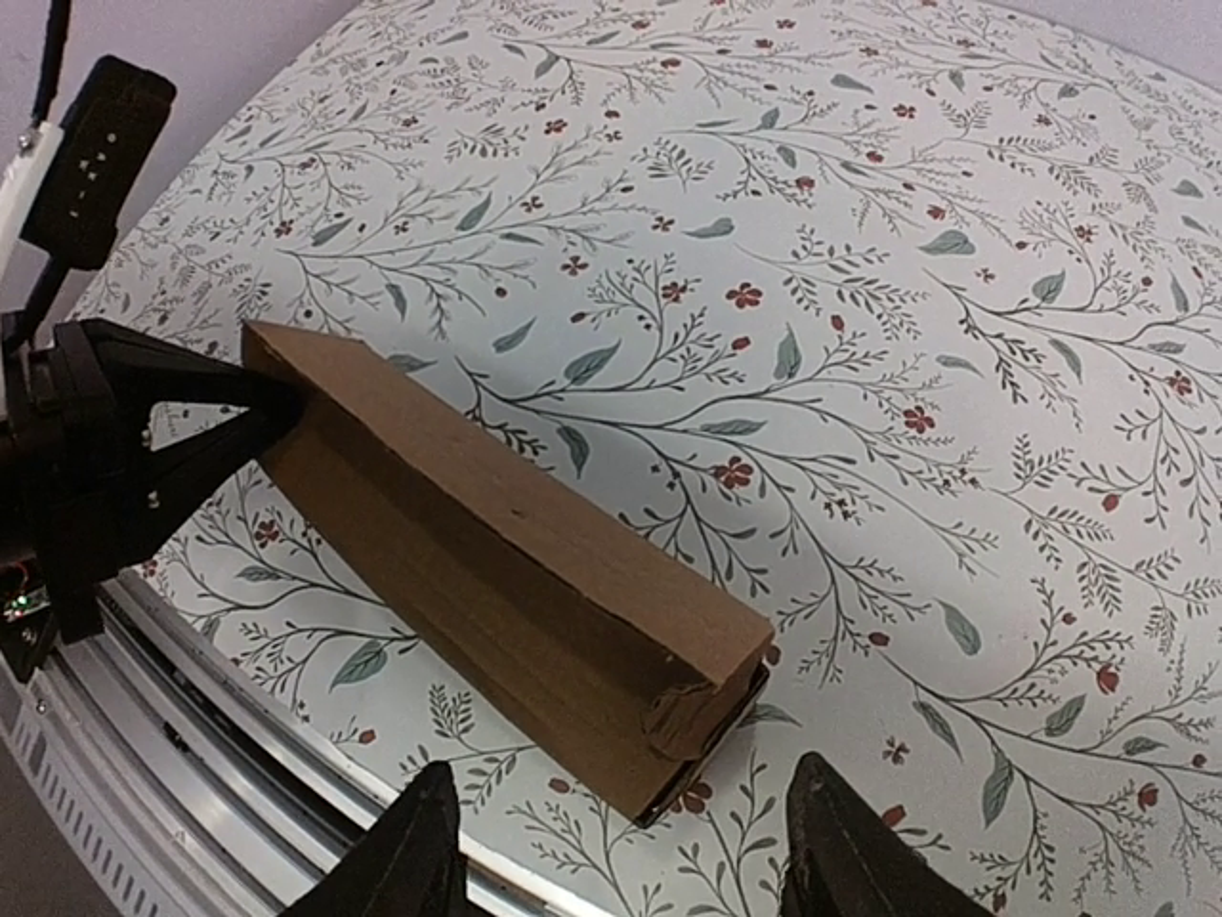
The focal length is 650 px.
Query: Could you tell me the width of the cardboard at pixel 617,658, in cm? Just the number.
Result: 5.8
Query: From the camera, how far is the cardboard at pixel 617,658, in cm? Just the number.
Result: 15.3
